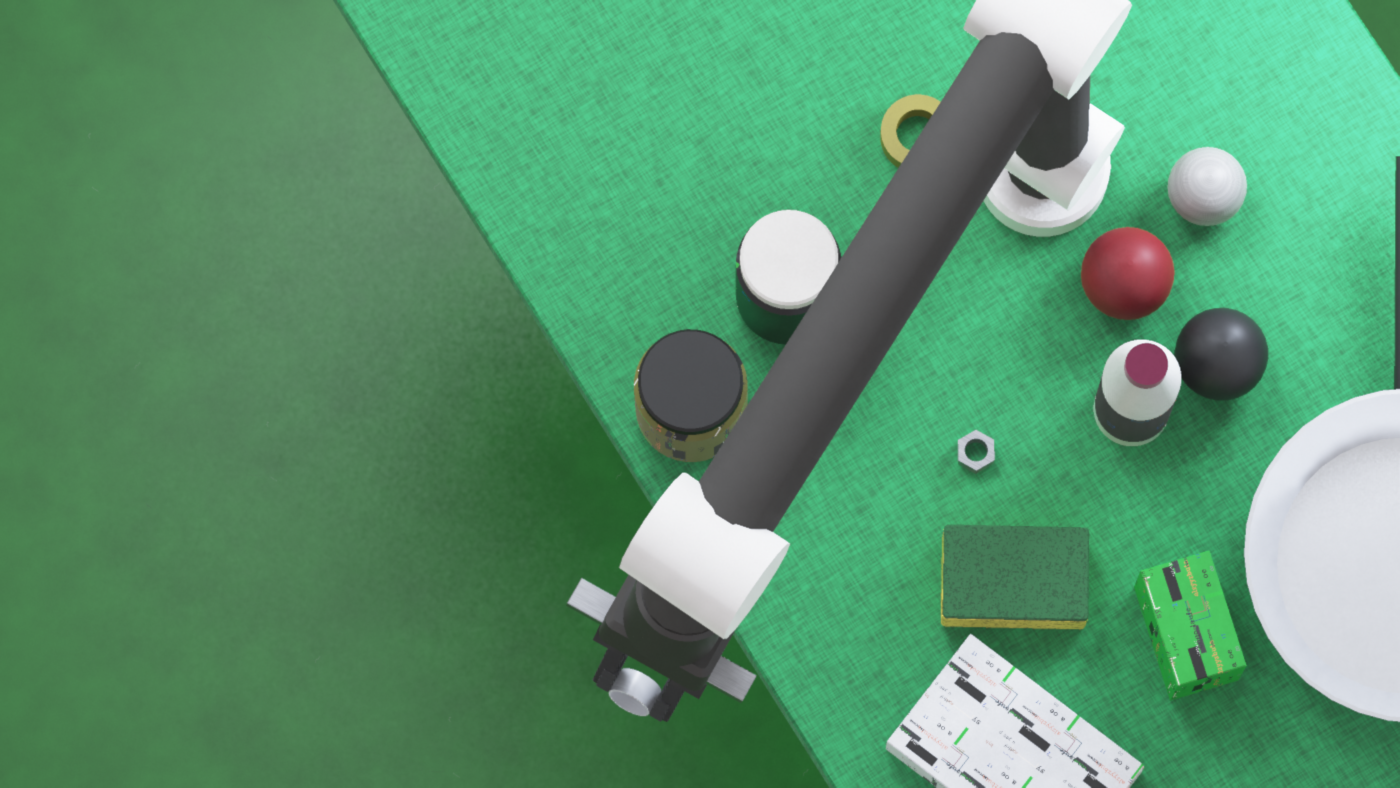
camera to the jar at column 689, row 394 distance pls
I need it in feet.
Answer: About 12.8 ft
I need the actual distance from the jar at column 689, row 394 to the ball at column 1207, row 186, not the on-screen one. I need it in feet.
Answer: About 1.3 ft
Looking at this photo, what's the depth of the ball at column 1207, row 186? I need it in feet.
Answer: About 13.1 ft
